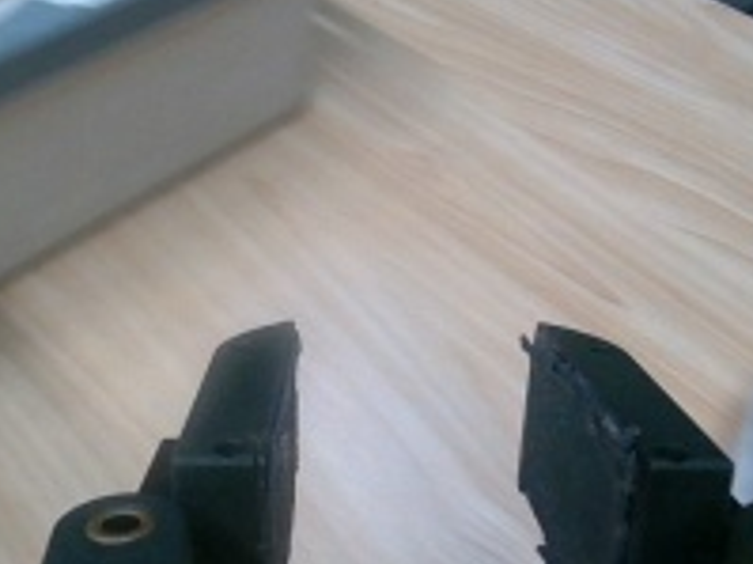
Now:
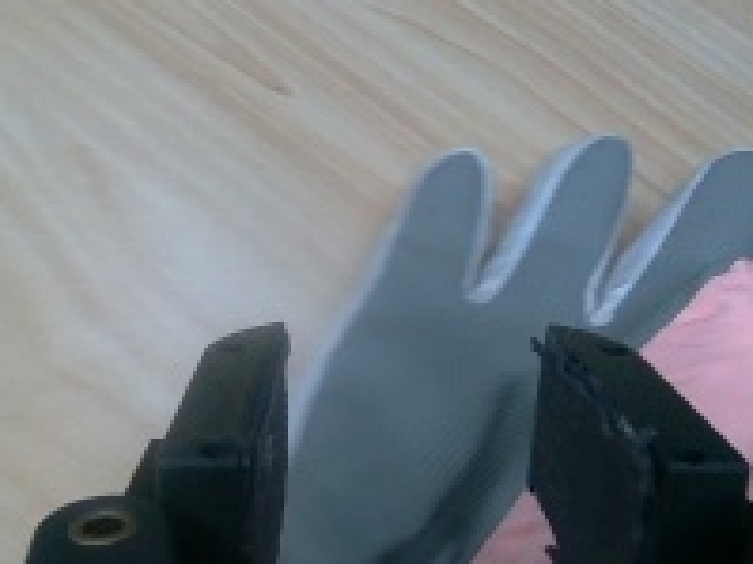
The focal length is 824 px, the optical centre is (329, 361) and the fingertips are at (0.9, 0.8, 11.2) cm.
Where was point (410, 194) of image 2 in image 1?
out of view
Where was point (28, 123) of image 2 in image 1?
[411, 324]
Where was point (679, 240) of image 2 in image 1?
out of view
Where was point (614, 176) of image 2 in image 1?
out of view
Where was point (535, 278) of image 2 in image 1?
out of view
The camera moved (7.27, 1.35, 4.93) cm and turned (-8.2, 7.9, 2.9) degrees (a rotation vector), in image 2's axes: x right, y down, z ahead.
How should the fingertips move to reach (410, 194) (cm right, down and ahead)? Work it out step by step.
Match in image 1: out of view, so can't triangulate
Depth by eye ≈ 20.2 cm
Right of the camera = (x - centre x) * depth / focal length = (410 - 329) * 20.2 / 824 = 2.0 cm
Down from the camera = (y - centre y) * depth / focal length = (194 - 361) * 20.2 / 824 = -4.1 cm
From the fingertips = (right, down, depth) - fingertips = (2.0, -4.1, 20.2) - (0.9, 0.8, 11.2) = (1.1, -4.9, 9.0) cm
Between the fingers? no
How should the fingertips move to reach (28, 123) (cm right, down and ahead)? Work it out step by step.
Match in image 1: (411, 324)
Lens distortion: small
Without the rotation = (411, 324) rotated by (8.2, -7.9, -2.9) degrees = (292, 203)
Shift in x = 292 - 28 = 264 px
Pixels from centre = 292 - 329 = -37 px
Depth = (focal length * move right - pixels from centre * move ahead) / shift = (824 * 7.27 - (-37) * 4.93) / 264 = (5990.48 - (-182.41)) / 264 = 6172.89 / 264 = 23.4 cm
Right of the camera = (x - centre x) * depth / focal length = (28 - 329) * 23.4 / 824 = -8.5 cm
Down from the camera = (y - centre y) * depth / focal length = (123 - 361) * 23.4 / 824 = -6.8 cm
From the fingertips = (right, down, depth) - fingertips = (-8.5, -6.8, 23.4) - (0.9, 0.8, 11.2) = (-9.4, -7.6, 12.2) cm
Between the fingers? no
